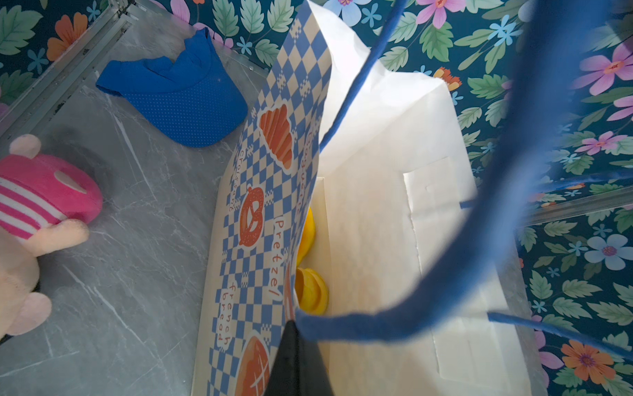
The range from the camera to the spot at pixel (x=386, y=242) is 23.3 cm.
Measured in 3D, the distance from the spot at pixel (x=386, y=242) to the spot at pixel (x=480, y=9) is 40.0 cm.
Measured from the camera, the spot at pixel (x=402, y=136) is 23.1 cm away.
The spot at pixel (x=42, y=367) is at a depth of 21.2 cm.
